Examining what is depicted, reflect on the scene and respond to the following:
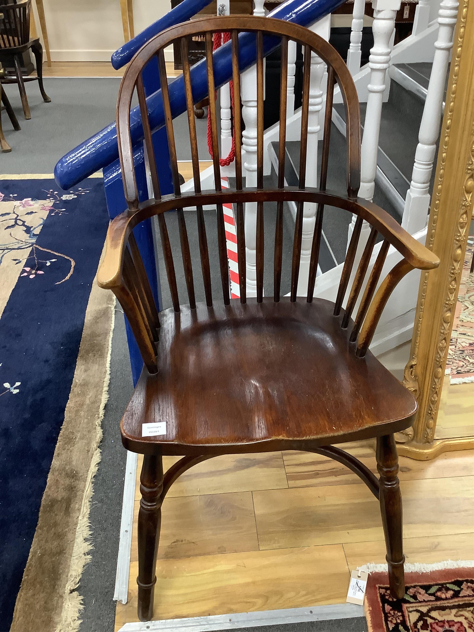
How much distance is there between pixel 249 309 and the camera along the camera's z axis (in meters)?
1.16

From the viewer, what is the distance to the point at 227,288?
115cm

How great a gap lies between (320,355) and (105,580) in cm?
71

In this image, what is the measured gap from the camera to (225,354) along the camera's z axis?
1014 mm

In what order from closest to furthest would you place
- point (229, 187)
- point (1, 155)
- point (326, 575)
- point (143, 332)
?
point (143, 332), point (326, 575), point (229, 187), point (1, 155)

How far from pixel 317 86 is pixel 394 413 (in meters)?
0.78

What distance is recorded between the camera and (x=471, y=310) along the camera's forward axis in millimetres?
1216

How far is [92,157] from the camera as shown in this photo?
110 cm

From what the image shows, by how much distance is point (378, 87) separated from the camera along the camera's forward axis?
1.14m

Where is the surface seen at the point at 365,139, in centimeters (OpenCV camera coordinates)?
(31, -43, 121)

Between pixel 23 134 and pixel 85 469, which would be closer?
pixel 85 469

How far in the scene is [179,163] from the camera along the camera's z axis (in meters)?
3.04

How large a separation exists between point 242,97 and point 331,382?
69 cm

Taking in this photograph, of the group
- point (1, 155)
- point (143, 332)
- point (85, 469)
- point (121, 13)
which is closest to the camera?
point (143, 332)

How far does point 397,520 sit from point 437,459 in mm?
454

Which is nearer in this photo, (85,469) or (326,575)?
(326,575)

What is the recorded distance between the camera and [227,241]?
6.46ft

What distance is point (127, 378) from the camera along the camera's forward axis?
1669 mm

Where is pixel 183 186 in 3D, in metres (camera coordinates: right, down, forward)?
(-0.26, -0.62, 2.41)

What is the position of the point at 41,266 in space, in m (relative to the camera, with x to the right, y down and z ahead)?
(-0.89, -0.23, 2.27)

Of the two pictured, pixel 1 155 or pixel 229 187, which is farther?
pixel 1 155

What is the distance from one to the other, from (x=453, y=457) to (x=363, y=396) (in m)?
0.66

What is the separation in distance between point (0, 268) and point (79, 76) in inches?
144
